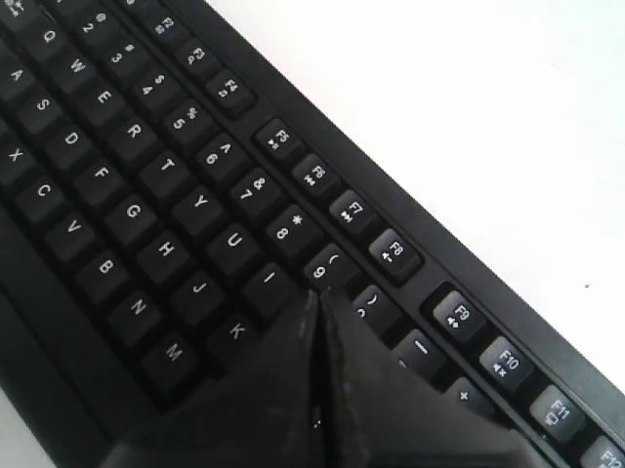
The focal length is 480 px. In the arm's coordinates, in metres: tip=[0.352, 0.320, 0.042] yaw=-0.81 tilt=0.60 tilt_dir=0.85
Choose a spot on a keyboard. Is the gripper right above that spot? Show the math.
Keyboard: at (177, 185)
Spot straight below the gripper: (320, 346)
Gap right in the picture ≈ -0.052 m
Gap up in the picture ≈ 0.055 m
Picture right, in the arm's axes = (cos(yaw), sin(yaw)) = (cos(-0.81), sin(-0.81)) = (0.689, -0.724)
Picture up, in the arm's axes = (-sin(yaw), cos(yaw)) = (0.724, 0.689)
Move = gap right · picture right + gap up · picture up = -0.052 · (0.689, -0.724) + 0.055 · (0.724, 0.689) = (0.004, 0.076) m
Goal = tip + move = (0.352, 0.320) + (0.004, 0.076) = (0.356, 0.396) m
Length of the move = √(0.004² + 0.076²) = 0.076 m
Lined up (within 0.02 m)? 0.076 ≥ 0.02, so no
